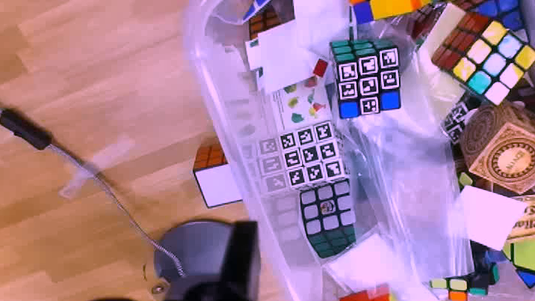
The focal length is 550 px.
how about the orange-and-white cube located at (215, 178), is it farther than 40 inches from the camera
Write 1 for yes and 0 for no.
0

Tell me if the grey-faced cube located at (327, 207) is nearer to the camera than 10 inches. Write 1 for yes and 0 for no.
0

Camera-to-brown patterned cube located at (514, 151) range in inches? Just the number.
18.5

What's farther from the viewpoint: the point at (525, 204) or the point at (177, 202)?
point at (177, 202)

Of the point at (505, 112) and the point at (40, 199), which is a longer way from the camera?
point at (40, 199)

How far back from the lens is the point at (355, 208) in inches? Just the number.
21.0

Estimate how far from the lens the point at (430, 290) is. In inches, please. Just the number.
21.2

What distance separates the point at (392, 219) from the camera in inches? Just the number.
20.7

